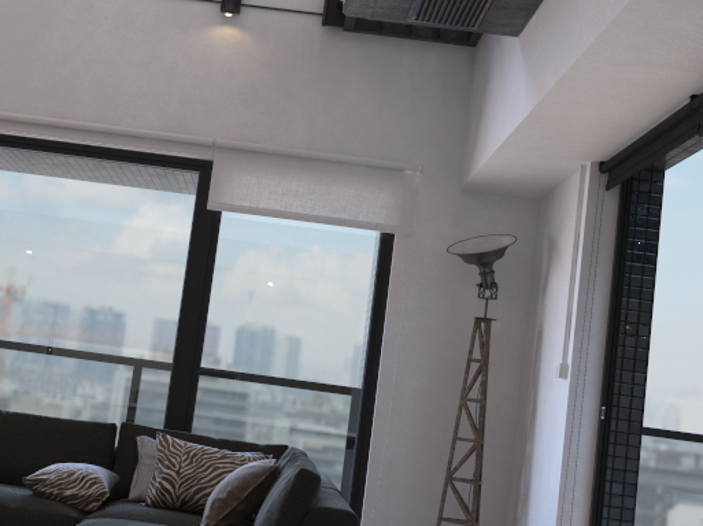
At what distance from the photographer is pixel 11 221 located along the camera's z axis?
6082 millimetres

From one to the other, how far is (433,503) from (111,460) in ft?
5.23

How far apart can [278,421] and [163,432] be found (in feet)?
2.46

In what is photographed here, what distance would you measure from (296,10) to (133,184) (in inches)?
48.3

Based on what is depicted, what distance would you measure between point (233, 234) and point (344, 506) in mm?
2473

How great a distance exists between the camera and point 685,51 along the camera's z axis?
3.65 meters

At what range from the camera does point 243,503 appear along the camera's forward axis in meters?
4.54

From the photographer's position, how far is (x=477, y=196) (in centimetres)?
617

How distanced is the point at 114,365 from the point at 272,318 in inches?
32.5

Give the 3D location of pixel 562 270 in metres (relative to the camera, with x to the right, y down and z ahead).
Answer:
(0.92, 0.03, 5.47)

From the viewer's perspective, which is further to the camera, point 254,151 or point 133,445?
point 254,151

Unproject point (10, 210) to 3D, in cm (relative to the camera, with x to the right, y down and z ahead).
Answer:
(-174, -27, 609)

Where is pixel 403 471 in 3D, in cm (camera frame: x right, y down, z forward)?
(25, 101, 599)

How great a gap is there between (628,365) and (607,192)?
2.36 feet

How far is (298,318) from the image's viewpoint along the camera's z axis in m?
6.12

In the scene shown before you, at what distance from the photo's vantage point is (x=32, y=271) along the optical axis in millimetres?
6057

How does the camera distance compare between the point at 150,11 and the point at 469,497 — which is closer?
the point at 469,497

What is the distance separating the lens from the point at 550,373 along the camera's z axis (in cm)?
546

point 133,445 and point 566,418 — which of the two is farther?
point 133,445

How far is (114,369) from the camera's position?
603 centimetres

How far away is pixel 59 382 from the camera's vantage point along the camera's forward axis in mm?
6006

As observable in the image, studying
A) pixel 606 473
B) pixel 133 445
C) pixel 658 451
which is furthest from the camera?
pixel 658 451

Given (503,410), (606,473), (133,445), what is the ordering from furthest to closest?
(503,410), (133,445), (606,473)
